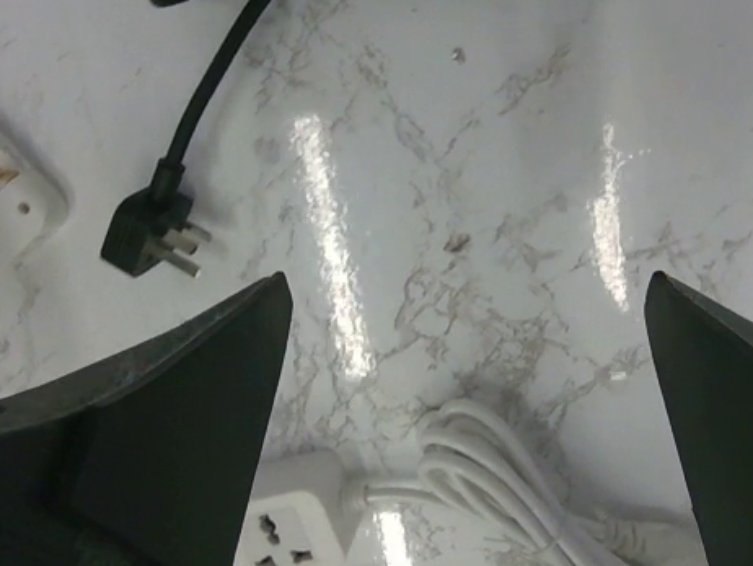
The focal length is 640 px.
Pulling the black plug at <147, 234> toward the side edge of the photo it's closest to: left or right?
left

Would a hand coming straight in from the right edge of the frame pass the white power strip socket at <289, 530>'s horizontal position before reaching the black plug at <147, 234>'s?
yes

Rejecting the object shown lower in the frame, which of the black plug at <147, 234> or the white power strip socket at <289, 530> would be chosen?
the black plug

